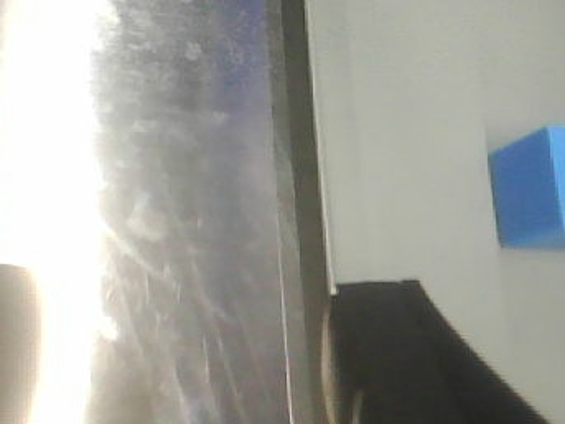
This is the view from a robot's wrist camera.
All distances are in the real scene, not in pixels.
The vector from the point at x=457, y=53 to the point at x=542, y=193 has a length of 6 cm.
From the lens, the point at x=457, y=53 is about 32 cm away.
Along the camera's viewing axis, the point at x=135, y=258 is 26 cm out.
